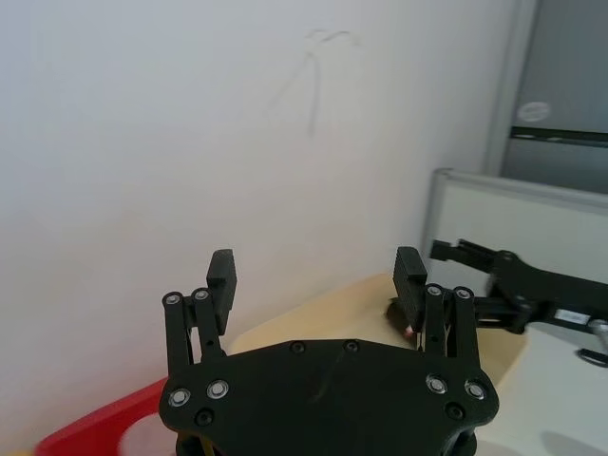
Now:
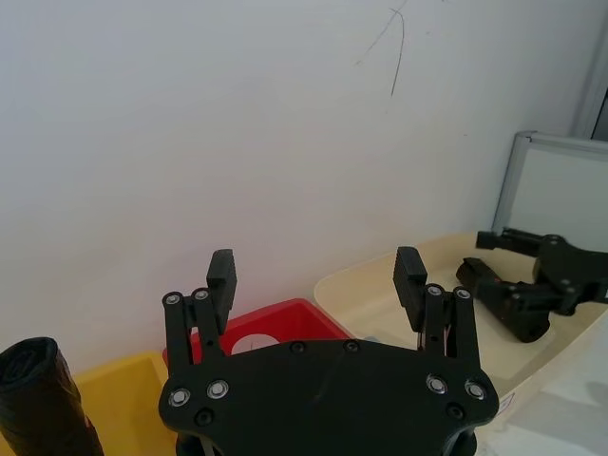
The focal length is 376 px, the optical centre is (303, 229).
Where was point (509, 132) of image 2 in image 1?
[429, 170]
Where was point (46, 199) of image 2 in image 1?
out of view
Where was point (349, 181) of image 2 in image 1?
[268, 225]
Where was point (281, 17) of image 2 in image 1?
[182, 53]
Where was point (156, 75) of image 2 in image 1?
[22, 113]
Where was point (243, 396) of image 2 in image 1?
on the gripper
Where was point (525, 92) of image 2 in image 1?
[441, 133]
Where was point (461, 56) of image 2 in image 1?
[377, 98]
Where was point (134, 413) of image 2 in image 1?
out of view
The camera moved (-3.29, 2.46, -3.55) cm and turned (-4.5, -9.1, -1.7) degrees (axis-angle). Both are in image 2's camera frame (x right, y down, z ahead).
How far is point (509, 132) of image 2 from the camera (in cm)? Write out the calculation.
In image 1: (429, 170)
Lens distortion: small
Without the rotation = (429, 170) rotated by (4.5, 9.1, 1.7) degrees = (505, 139)
Disparity in y = 139 − 132 = 7 px, too small to triangulate
Estimated depth ≈ 74.1 cm
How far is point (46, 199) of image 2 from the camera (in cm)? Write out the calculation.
In image 1: out of view, so can't triangulate
Estimated depth ≈ 33.0 cm
